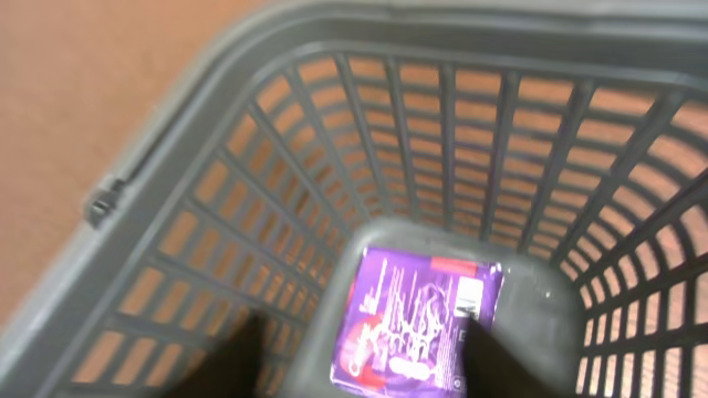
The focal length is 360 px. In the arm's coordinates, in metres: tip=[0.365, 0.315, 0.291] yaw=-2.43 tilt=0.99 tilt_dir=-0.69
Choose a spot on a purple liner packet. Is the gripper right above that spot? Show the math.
Purple liner packet: at (416, 293)
Spot straight below the gripper: (420, 377)
Gap right in the image ≈ 0.002 m
Gap up in the image ≈ 0.064 m
Image right, in the arm's axes = (cos(yaw), sin(yaw)) = (cos(-2.43), sin(-2.43)) = (-0.757, -0.653)
Image up, in the arm's axes = (-sin(yaw), cos(yaw)) = (0.653, -0.757)
Move = gap right · image right + gap up · image up = 0.002 · (-0.757, -0.653) + 0.064 · (0.653, -0.757) = (0.040, -0.050) m
Target = tip + move = (0.365, 0.315) + (0.040, -0.050) = (0.405, 0.265) m
Length of the move = √(0.040² + (-0.050)²) = 0.064 m
Lined up (within 0.02 m)? 0.064 ≥ 0.02, so no
